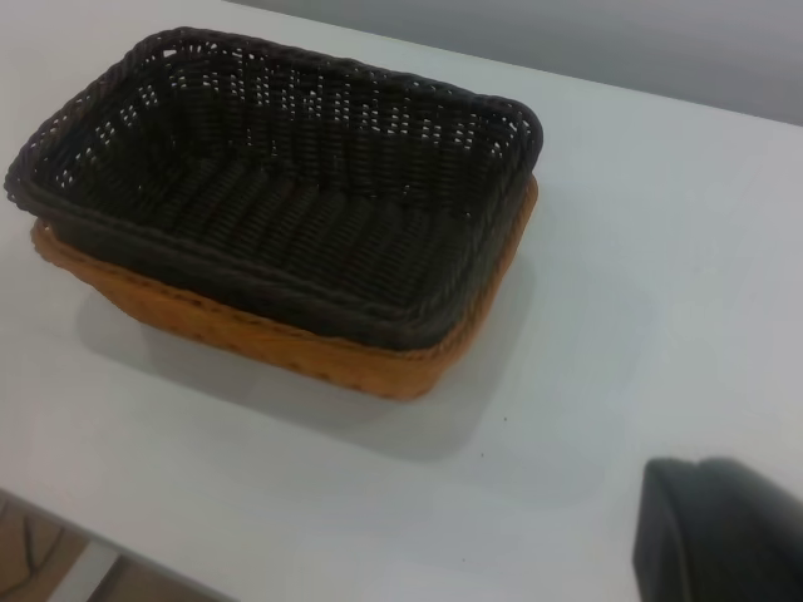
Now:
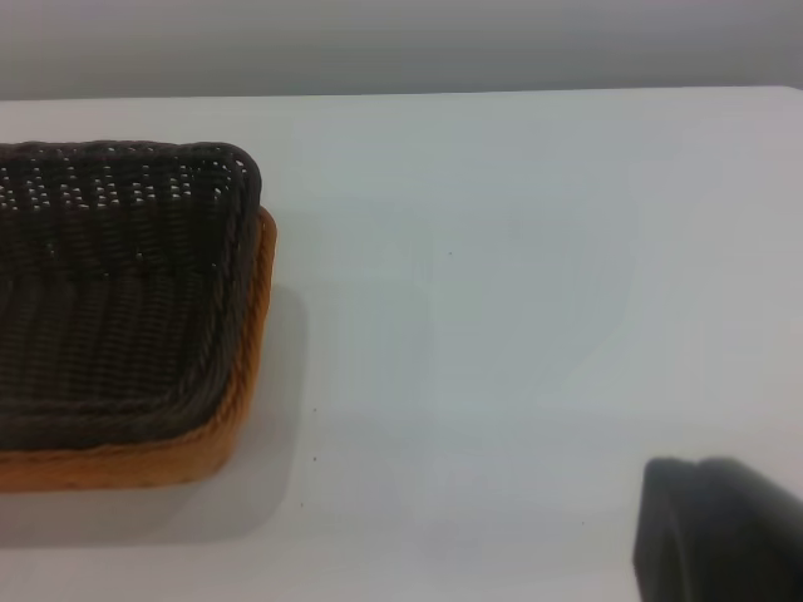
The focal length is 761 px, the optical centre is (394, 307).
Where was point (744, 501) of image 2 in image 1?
on the gripper
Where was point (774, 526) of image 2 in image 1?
on the gripper
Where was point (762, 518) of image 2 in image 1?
on the gripper
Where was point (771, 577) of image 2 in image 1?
on the gripper
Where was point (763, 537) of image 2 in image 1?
on the gripper
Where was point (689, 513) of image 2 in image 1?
on the gripper
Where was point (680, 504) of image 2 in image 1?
on the gripper
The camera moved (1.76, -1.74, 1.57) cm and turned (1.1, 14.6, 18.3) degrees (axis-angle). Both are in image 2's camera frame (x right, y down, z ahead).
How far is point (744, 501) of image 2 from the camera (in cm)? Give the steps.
Match in image 1: it moves with the camera, so can't triangulate
Depth by eye ≈ 10.9 cm
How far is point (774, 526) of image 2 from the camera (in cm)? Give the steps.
Match in image 1: it moves with the camera, so can't triangulate
Depth by eye ≈ 10.2 cm
